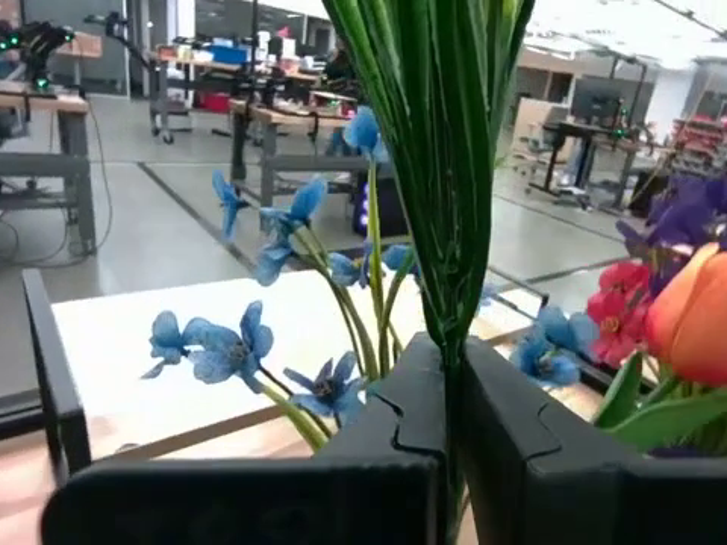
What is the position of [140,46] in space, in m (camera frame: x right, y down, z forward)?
(-2.242, -2.289, 5.169)

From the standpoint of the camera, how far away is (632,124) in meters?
4.925

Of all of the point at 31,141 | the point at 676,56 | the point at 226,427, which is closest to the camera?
the point at 226,427

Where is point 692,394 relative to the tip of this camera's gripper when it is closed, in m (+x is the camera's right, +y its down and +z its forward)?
(0.092, 0.022, 0.049)

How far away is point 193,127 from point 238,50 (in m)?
1.025

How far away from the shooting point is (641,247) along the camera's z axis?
0.725 ft

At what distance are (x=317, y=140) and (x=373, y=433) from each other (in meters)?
3.778

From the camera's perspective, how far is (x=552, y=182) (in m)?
5.490

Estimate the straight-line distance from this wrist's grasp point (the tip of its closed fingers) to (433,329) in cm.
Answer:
1.5

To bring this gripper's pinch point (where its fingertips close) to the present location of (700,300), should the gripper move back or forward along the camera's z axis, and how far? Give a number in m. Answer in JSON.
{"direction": "forward", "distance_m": 0.040}

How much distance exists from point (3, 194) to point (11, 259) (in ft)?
1.312

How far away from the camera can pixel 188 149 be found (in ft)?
15.627

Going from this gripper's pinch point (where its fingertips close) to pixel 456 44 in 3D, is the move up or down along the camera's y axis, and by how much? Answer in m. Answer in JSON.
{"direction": "up", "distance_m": 0.059}

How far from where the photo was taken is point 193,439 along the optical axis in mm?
301

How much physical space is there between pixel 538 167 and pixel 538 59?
1169 millimetres

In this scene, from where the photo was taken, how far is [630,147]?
4929 mm

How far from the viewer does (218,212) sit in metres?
3.653

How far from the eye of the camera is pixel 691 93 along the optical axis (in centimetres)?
465.0

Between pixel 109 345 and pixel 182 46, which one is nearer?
pixel 109 345

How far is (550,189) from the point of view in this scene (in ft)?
17.987

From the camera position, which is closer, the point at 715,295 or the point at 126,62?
the point at 715,295

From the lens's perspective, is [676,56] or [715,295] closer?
[715,295]

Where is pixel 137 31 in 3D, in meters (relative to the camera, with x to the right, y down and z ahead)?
(-2.247, -2.414, 5.112)

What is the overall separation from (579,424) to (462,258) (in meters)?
0.039

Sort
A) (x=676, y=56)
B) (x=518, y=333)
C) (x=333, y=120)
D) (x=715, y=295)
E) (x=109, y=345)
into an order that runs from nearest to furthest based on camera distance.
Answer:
(x=715, y=295)
(x=109, y=345)
(x=518, y=333)
(x=333, y=120)
(x=676, y=56)

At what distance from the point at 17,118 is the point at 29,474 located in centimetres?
284.0

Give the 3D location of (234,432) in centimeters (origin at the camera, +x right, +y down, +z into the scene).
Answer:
(-8.2, 10.3, 32.3)
